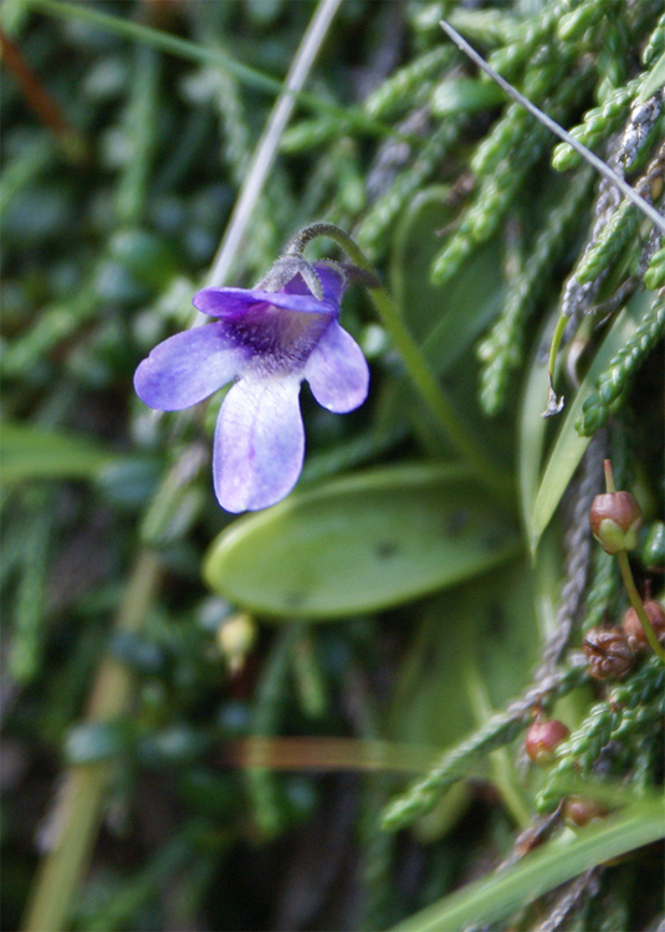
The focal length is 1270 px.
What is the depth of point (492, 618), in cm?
11.8
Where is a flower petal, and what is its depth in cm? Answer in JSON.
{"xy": [257, 298], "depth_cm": 8.5}
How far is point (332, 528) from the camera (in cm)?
11.8
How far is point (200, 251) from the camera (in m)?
0.136
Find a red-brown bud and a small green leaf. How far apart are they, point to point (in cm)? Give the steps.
Red-brown bud: pixel (615, 521), depth ≈ 8.8 cm
Small green leaf: pixel (361, 544), depth ≈ 11.8 cm
Difference across the image ≈ 1.7 cm
Depth difference = 11.8 - 8.8 = 3.0 cm
Total distance = sqrt(difference across the image^2 + depth difference^2) = sqrt(1.7^2 + 3.0^2) = 3.4 cm
